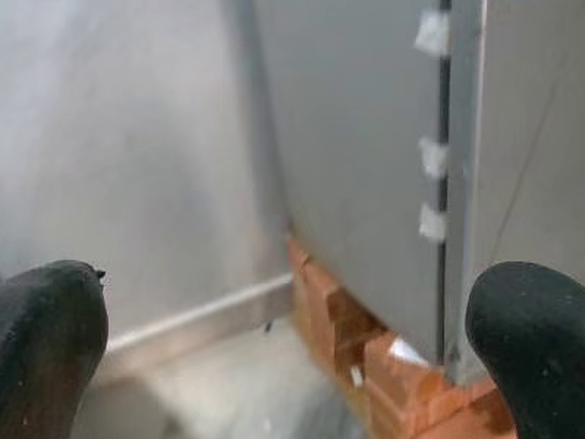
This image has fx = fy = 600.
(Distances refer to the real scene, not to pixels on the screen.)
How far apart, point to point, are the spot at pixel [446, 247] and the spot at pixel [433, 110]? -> approx. 0.141 m
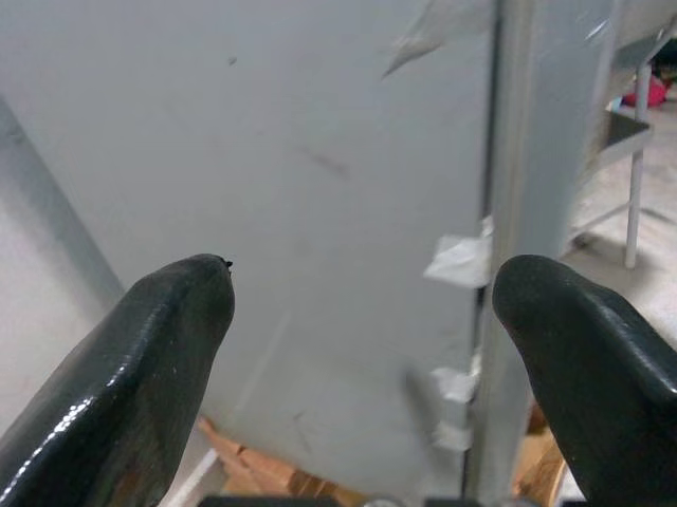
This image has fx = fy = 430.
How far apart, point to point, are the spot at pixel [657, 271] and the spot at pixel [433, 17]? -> approx. 1.122 m
